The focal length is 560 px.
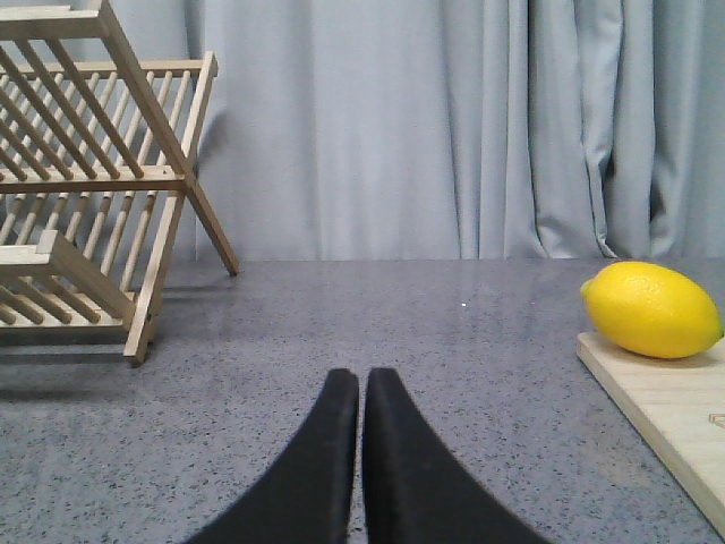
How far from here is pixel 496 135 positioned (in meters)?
0.727

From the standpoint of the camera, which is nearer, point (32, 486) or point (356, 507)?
point (356, 507)

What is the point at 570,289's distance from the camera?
2.049 feet

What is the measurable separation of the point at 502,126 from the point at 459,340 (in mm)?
348

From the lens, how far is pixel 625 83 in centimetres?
70.2

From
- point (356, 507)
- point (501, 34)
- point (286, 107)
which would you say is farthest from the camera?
point (286, 107)

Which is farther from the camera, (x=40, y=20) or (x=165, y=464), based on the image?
(x=40, y=20)

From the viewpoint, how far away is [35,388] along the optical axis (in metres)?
0.418

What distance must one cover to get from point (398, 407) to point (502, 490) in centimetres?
22.4

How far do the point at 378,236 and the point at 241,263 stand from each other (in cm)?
19.5

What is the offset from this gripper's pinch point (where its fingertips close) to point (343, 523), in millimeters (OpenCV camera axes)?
(-2, -1, -50)

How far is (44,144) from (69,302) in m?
0.182

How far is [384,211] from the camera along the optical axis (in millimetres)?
775

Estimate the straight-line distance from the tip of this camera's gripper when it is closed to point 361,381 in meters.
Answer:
0.302

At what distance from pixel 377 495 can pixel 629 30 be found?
74.3 cm

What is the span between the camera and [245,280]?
691mm

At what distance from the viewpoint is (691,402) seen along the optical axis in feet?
1.096

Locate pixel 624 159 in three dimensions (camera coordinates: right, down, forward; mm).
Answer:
(335, -115, 722)

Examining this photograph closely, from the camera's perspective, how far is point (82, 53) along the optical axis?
0.712 meters

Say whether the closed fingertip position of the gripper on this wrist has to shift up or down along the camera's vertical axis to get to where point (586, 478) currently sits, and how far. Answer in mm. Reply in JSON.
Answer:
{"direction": "down", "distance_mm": 87}

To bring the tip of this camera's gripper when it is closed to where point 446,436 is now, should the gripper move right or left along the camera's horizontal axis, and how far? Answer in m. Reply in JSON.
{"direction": "right", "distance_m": 0.051}

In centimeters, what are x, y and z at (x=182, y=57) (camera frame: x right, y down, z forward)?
(-24.0, -25.5, 74.8)

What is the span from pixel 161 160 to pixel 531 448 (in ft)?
1.533

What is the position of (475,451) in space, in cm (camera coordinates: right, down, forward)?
(6.4, 11.6, 32.2)

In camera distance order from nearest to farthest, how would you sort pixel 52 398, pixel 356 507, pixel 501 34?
pixel 356 507 < pixel 52 398 < pixel 501 34

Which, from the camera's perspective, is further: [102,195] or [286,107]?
[286,107]

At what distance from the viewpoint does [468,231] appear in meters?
0.778
